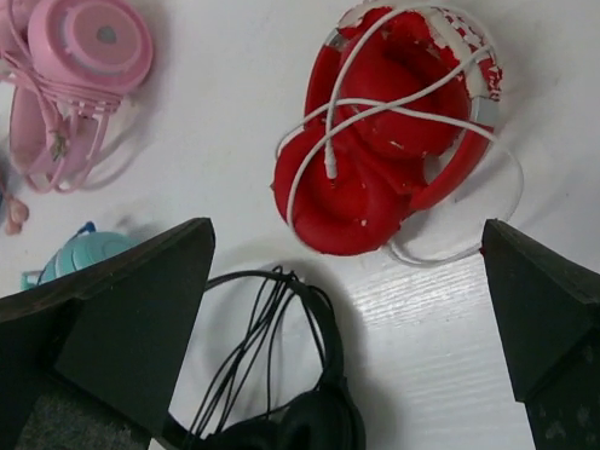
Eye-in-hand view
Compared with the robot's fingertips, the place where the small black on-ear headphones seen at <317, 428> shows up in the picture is lower.
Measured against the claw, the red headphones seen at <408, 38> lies right.
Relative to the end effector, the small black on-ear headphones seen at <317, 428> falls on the left.
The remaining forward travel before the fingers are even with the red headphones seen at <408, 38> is 17.1 centimetres.
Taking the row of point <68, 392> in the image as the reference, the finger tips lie above it.
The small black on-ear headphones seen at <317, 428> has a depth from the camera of 29.8 centimetres.
